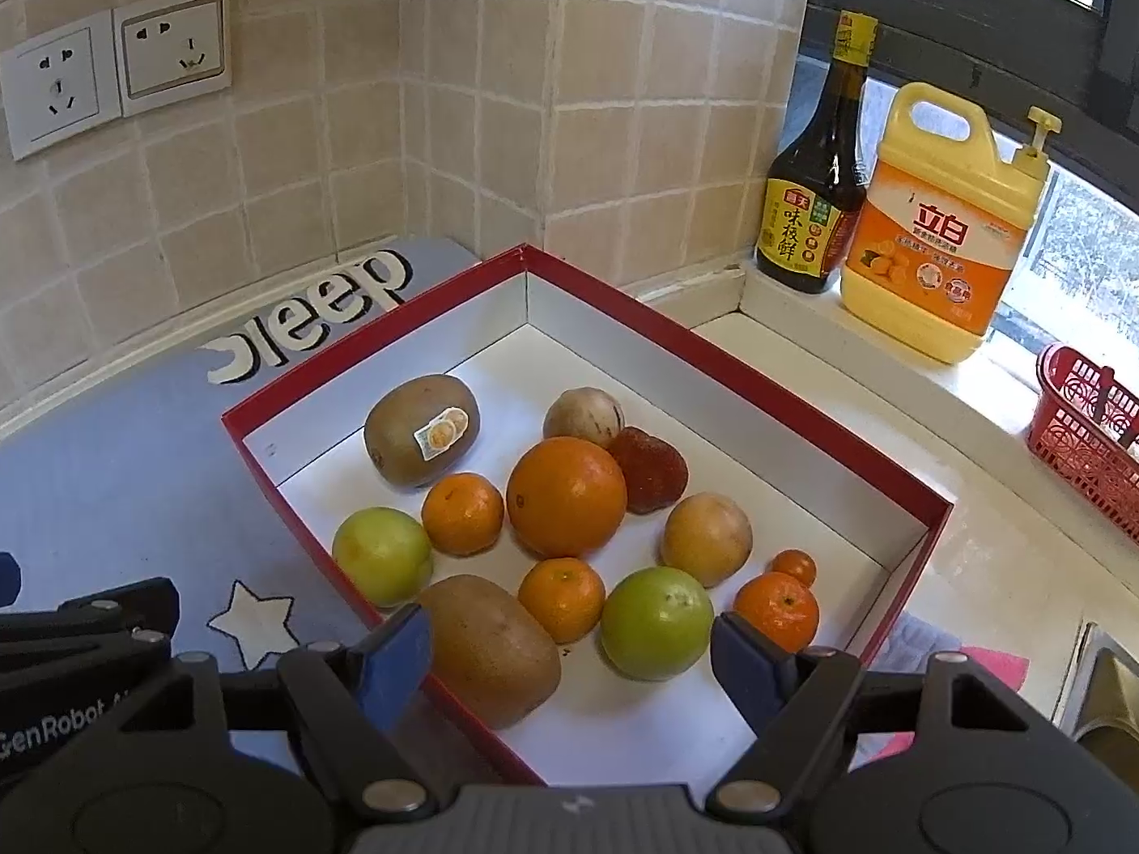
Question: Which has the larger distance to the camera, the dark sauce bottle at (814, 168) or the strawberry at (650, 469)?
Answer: dark sauce bottle

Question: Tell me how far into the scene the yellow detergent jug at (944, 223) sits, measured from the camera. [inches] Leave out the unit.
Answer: 15.5

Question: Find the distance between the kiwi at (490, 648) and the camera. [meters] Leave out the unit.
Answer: 0.220

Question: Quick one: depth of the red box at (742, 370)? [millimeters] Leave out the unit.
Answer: 310

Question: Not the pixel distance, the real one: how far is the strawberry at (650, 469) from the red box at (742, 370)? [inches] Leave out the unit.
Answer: 2.9

